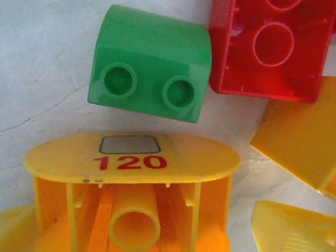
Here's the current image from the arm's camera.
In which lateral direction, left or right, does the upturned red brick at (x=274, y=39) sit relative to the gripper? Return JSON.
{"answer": "right"}
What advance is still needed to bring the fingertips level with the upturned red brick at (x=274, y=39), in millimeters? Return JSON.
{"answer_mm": 7}
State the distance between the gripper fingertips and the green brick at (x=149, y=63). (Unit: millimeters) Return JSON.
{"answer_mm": 60}
